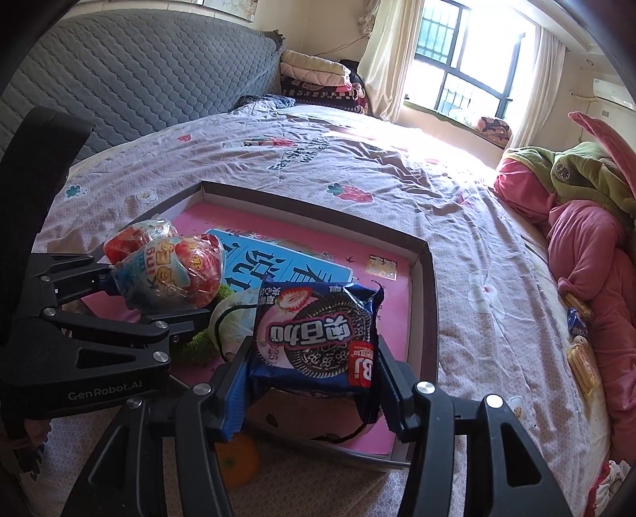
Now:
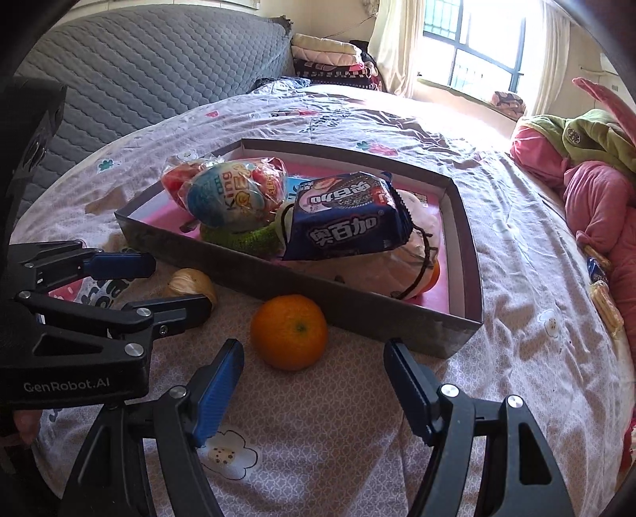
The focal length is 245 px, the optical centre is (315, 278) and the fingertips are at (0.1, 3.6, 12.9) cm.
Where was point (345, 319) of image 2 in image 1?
[277, 444]
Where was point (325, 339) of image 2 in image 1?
[258, 458]
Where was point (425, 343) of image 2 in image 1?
[365, 468]
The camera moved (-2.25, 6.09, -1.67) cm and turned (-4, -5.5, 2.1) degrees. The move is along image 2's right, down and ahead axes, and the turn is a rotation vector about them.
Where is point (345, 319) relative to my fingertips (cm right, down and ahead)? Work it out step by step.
Same point in image 1: (277, 444)
Lens distortion: too large to triangulate
Estimated depth ≈ 13.5 cm
Right of the camera = (x - centre x) · depth / focal length = (345 - 315) · 13.5 / 245 = 1.7 cm
Down from the camera = (y - centre y) · depth / focal length = (319 - 278) · 13.5 / 245 = 2.3 cm
Offset = (right, down, depth) - fingertips = (1.7, 2.3, 13.5) - (0.1, 3.6, 12.9) = (1.6, -1.3, 0.6) cm
Between the fingers? maybe
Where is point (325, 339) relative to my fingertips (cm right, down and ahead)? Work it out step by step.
Same point in image 1: (258, 458)
Lens distortion: too large to triangulate
Estimated depth ≈ 12.2 cm
Right of the camera = (x - centre x) · depth / focal length = (325 - 315) · 12.2 / 245 = 0.5 cm
Down from the camera = (y - centre y) · depth / focal length = (339 - 278) · 12.2 / 245 = 3.0 cm
Offset = (right, down, depth) - fingertips = (0.5, 3.0, 12.2) - (0.1, 3.6, 12.9) = (0.4, -0.6, -0.7) cm
Between the fingers? yes
